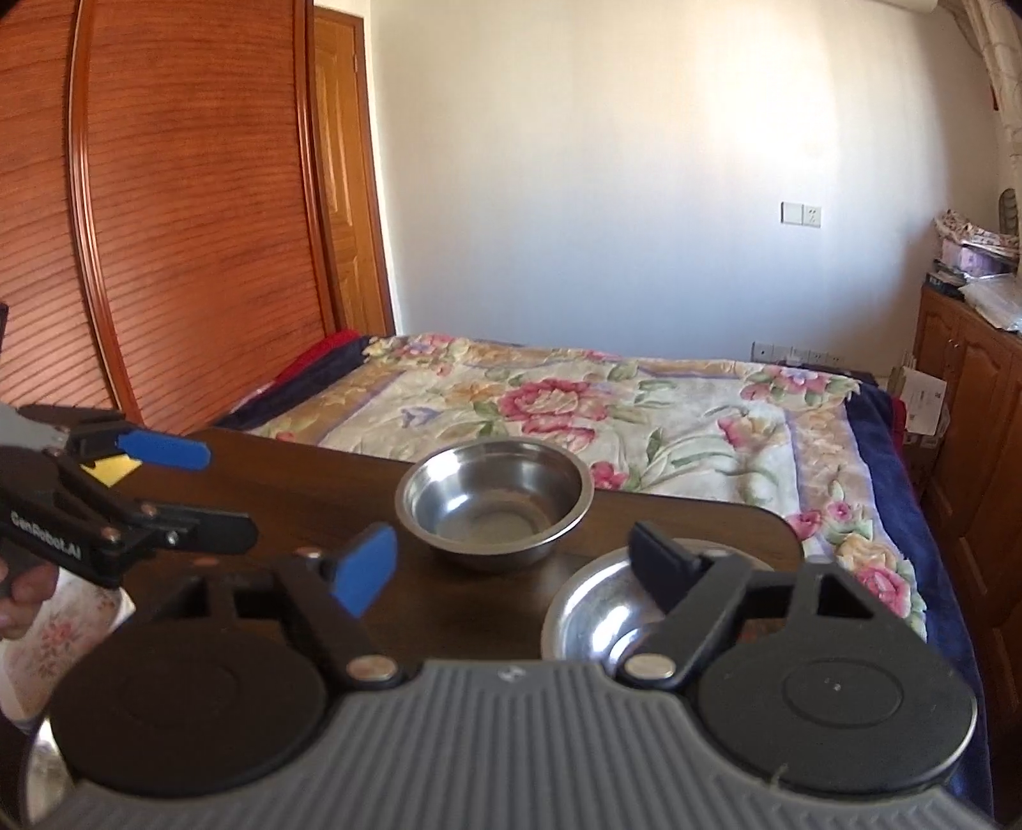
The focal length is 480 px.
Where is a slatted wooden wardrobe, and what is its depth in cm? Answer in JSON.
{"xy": [165, 278], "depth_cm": 79.0}
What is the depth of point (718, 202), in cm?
155.3
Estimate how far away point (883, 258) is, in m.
1.339
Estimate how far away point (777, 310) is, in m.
1.638
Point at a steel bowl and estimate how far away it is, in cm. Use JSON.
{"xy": [491, 502], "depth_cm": 34.4}
